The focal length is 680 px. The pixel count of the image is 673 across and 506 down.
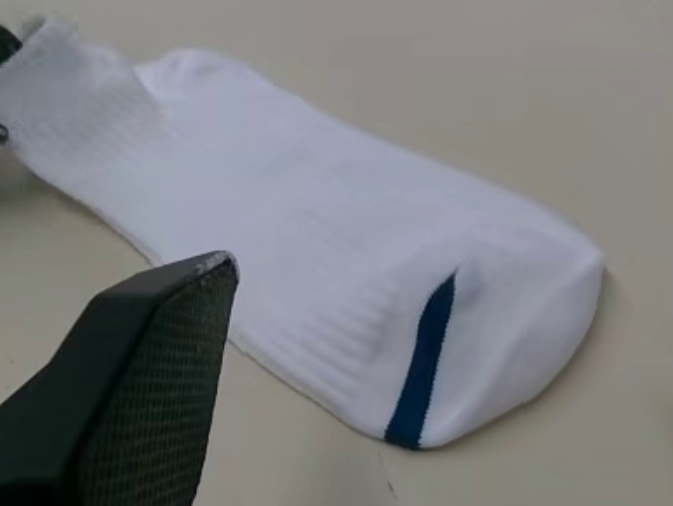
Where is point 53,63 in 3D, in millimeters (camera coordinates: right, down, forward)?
(-90, -60, 222)

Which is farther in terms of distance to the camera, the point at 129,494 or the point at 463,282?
the point at 463,282

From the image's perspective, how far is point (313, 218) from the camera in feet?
0.641

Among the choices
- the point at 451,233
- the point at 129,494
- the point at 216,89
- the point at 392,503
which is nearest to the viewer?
the point at 129,494

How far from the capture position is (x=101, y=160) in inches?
8.94

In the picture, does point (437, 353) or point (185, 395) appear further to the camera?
point (437, 353)

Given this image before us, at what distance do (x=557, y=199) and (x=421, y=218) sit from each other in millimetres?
39

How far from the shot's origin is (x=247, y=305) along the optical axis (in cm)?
17.5

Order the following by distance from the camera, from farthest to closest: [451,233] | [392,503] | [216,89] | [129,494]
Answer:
[216,89] > [451,233] > [392,503] > [129,494]

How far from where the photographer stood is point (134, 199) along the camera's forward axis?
0.700 ft

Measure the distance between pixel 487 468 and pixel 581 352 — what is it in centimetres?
3.5

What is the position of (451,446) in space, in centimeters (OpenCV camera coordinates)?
(2.4, 4.1, 14.5)

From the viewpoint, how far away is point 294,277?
0.180 metres

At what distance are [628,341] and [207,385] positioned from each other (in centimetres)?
10.2

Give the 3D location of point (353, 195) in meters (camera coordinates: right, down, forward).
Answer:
(0.005, -0.017, 0.199)

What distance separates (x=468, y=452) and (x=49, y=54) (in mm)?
176

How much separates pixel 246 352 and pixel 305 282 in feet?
0.076

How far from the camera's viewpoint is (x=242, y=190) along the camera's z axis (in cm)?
20.9

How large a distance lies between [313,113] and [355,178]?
1.53 inches

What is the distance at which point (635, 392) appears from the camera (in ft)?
0.468

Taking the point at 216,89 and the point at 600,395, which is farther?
the point at 216,89

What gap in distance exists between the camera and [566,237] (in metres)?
0.171

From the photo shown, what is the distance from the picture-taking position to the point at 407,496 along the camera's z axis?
13.8 cm
